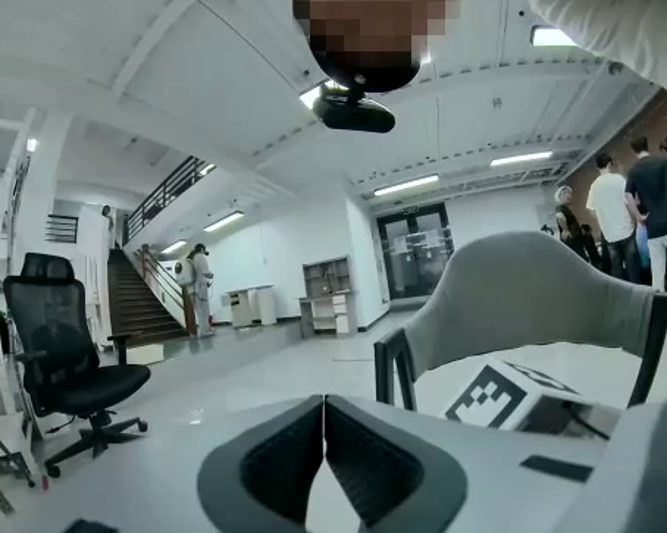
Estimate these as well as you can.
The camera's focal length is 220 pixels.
Of the two, pixel (234,267) and pixel (310,265), which is closest to the camera? pixel (310,265)
Does pixel (456,149) lie farther from the camera than pixel (281,93)? Answer yes or no. yes
Which is the more distant of pixel (119,307) and pixel (343,366)? pixel (119,307)
Find the depth of pixel (284,275). 4.16 meters
